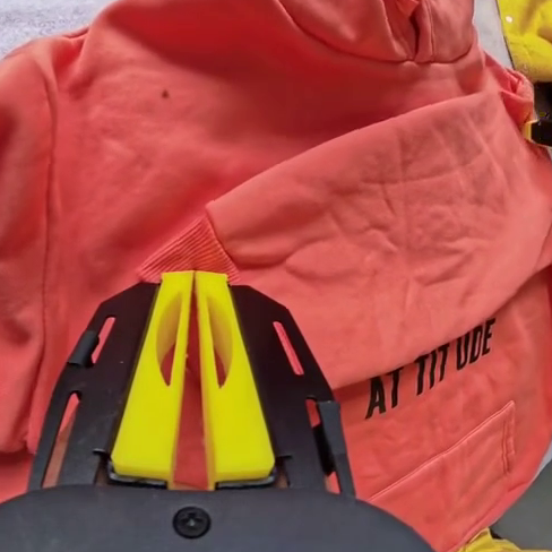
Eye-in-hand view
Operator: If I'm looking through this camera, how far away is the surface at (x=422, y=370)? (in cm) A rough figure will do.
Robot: 32 centimetres
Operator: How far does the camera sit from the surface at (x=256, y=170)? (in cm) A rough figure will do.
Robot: 24 centimetres
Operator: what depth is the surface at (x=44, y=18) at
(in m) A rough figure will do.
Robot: 0.18 metres
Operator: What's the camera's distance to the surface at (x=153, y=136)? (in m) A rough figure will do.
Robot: 0.20 metres
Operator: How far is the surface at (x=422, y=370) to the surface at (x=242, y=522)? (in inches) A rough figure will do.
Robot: 13 inches
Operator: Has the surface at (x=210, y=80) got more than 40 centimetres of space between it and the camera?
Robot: nope
